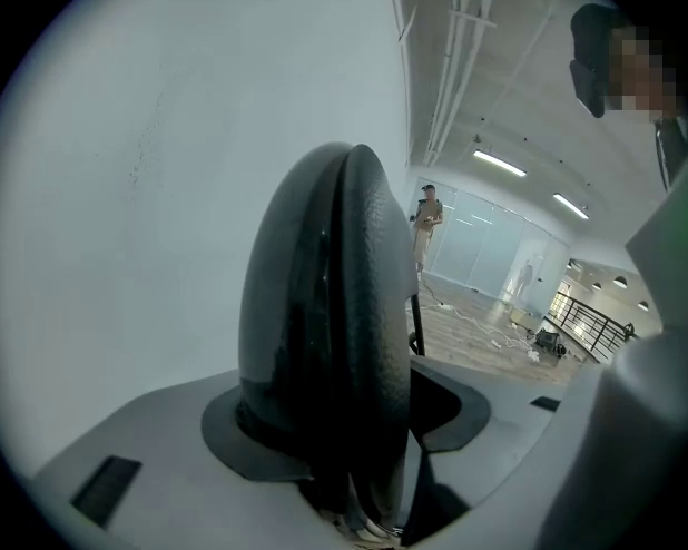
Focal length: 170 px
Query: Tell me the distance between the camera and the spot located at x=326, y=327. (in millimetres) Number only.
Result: 69
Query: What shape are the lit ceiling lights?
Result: Long and narrow
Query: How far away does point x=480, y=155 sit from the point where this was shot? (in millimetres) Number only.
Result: 2223
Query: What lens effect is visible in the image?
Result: Wide-angle fisheye distortion with dark corners
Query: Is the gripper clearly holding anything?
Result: No, it isn't clearly holding anything.
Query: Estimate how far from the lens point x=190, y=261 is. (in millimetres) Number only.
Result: 206
